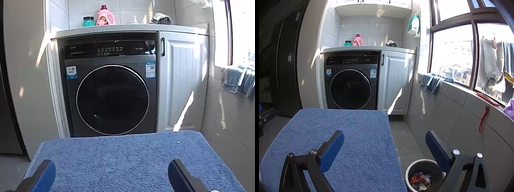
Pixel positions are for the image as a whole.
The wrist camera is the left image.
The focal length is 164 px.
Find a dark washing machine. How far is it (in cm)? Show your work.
Position in the image: (111, 85)
Opposite edges: (67, 90), (156, 85)
Apparent size = √((156 - 67)² + (90 - 85)²) = 89 px
Actual size ≈ 59.6 cm
Distance from the camera = focal length × actual size / apparent size = 164 × 59.6 / 89 = 109.8 cm
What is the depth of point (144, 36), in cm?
96.1
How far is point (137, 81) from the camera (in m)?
1.023
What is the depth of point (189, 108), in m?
1.160
